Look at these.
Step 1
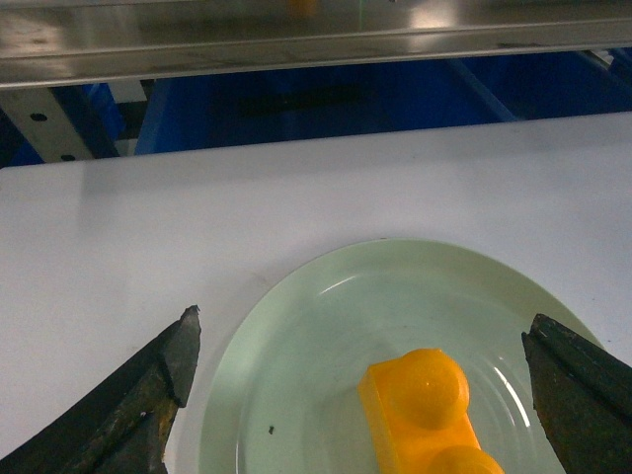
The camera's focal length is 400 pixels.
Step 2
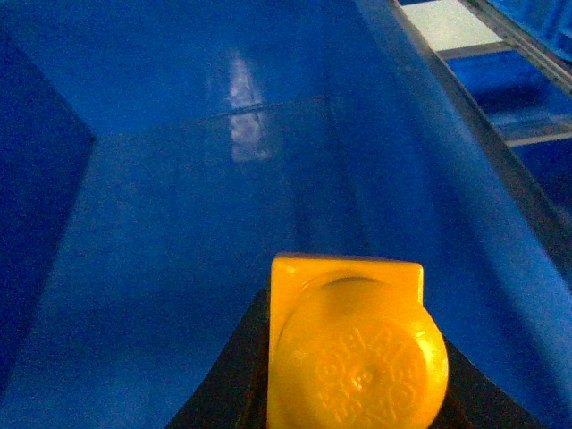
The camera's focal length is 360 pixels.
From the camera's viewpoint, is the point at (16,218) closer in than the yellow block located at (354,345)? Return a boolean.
False
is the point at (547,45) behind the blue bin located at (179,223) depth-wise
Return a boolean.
True
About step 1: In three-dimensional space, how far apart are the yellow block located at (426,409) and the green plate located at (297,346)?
Roughly 78 mm.
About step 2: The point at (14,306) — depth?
Somewhere near 310 mm.
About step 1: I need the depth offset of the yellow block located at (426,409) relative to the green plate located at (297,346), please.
Something like -62 mm.
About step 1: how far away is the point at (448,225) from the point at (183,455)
Around 185 mm, point to point.
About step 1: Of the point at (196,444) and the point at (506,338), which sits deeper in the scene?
Looks like the point at (506,338).
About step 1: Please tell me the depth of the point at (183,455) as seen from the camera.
It's about 170 mm away.
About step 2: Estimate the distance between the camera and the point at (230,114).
The depth is 451 mm.
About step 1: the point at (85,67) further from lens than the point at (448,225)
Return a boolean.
False
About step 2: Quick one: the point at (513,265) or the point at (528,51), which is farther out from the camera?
The point at (528,51) is the more distant one.
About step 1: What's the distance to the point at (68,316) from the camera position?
The point at (68,316) sits about 205 mm away.
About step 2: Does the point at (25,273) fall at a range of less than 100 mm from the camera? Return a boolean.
False
